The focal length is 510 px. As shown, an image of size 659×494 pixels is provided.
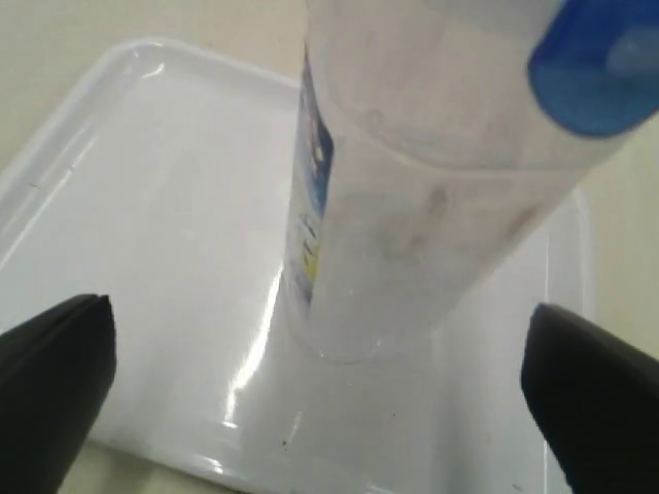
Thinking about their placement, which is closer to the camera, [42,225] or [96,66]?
[42,225]

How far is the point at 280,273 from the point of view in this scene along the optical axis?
0.225 m

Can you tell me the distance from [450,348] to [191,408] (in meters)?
0.108

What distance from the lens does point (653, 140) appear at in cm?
31.2

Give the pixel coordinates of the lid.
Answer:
(602,62)

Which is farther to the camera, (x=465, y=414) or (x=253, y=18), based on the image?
(x=253, y=18)

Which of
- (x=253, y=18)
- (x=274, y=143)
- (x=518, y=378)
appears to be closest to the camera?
(x=518, y=378)

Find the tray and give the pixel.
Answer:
(133, 206)

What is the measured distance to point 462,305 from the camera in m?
0.230

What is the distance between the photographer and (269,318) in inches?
8.40

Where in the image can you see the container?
(401, 206)

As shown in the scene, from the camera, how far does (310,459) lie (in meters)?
0.186

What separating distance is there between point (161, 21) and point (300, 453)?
252 millimetres

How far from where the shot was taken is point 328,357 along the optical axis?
207 mm

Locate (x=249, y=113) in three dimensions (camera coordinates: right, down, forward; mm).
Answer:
(-42, -60, 274)

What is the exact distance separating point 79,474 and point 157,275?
3.04 inches

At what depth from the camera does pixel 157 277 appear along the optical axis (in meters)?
0.215

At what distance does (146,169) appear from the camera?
0.802 ft

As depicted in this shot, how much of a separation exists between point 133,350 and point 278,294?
61 millimetres

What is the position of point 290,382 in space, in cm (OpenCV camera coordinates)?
(-1.4, 6.2, 20.0)
